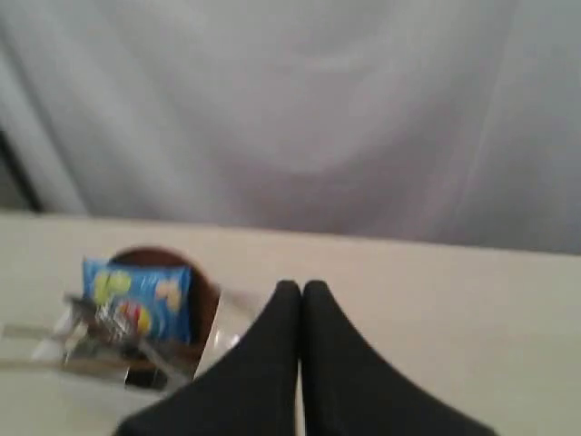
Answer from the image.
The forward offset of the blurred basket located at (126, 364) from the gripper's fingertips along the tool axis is 278 mm.
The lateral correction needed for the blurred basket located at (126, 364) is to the left.
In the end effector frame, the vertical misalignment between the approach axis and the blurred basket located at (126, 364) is 249 mm down.
